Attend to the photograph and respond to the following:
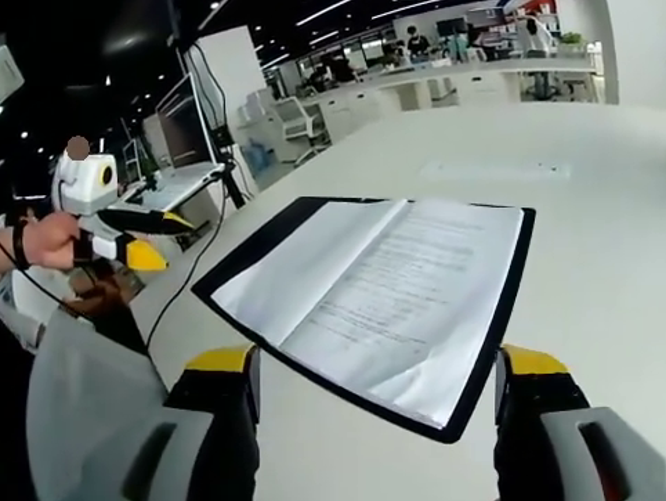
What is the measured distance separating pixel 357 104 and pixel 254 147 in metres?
1.98

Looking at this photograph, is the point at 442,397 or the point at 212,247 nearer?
the point at 442,397

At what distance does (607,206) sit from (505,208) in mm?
160

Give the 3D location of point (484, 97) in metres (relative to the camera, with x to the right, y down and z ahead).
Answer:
(1.179, -1.210, 1.859)

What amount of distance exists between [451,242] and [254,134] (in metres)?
4.21

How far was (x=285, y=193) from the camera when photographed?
2.364 feet

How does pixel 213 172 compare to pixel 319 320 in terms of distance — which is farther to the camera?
pixel 213 172

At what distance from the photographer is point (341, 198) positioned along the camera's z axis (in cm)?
57.0

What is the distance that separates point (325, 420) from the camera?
8.71 inches

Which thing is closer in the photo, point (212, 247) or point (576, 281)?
point (576, 281)

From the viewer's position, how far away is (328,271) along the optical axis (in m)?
0.38

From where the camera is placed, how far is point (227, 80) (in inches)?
149.78

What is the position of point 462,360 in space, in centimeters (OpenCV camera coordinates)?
(10.2, 9.2, 20.9)

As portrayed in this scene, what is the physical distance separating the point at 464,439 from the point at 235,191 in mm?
852

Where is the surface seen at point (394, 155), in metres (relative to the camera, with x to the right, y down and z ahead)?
(0.149, -0.233, 0.680)

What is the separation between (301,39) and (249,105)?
2.25 m

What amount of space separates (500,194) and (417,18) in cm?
582.6

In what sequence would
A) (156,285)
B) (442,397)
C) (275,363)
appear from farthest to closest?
1. (156,285)
2. (275,363)
3. (442,397)

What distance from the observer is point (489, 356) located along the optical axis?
20.8cm

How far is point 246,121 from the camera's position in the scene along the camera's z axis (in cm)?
397.9

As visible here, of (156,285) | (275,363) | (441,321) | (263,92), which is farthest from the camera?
(263,92)

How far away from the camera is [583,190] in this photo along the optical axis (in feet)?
1.02

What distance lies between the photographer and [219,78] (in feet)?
12.21
